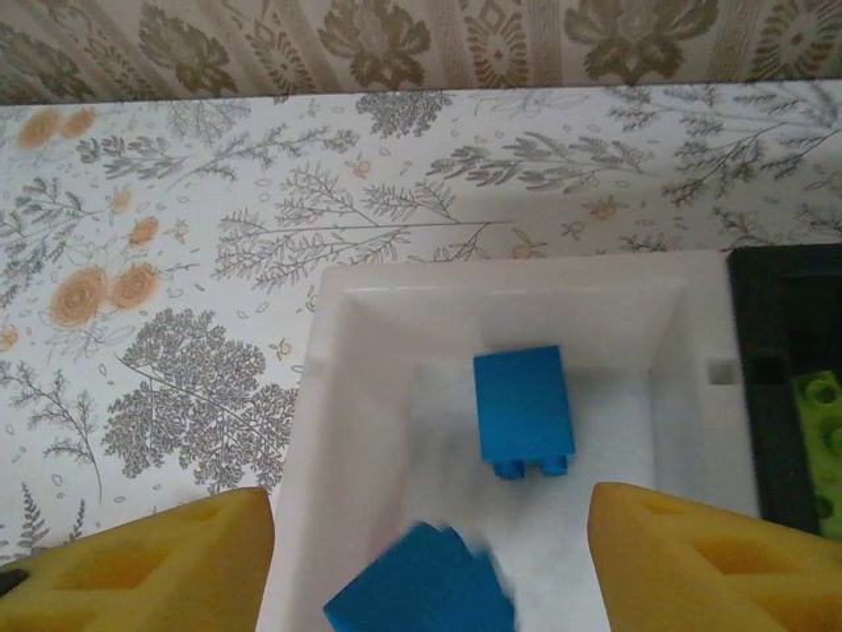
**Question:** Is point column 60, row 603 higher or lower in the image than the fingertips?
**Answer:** lower

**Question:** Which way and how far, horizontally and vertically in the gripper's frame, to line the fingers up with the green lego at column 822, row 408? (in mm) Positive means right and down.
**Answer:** [127, 24]

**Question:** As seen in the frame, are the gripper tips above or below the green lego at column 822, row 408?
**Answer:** below

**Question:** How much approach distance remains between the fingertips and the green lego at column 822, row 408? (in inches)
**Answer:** 2.5

